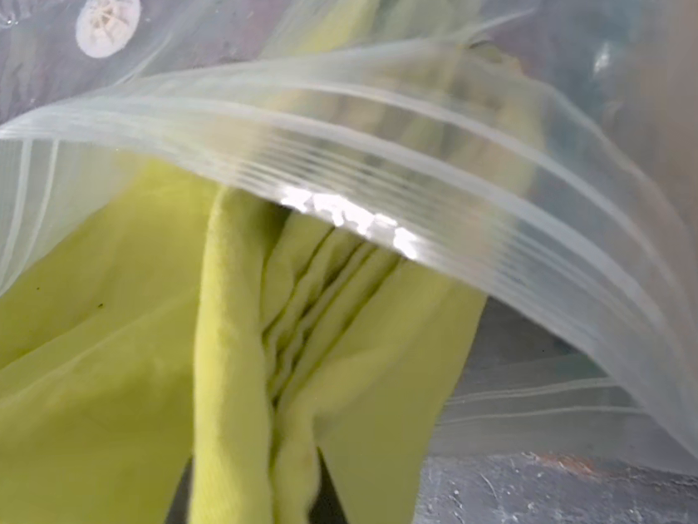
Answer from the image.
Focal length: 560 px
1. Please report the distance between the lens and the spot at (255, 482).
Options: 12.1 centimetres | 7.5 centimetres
7.5 centimetres
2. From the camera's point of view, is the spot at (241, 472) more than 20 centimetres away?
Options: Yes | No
No
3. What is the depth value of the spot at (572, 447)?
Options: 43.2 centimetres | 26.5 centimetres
26.5 centimetres
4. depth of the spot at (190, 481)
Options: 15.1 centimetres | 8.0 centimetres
8.0 centimetres
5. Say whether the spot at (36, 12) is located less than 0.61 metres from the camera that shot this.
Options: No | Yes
Yes
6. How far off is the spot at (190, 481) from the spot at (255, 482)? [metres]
0.011 metres
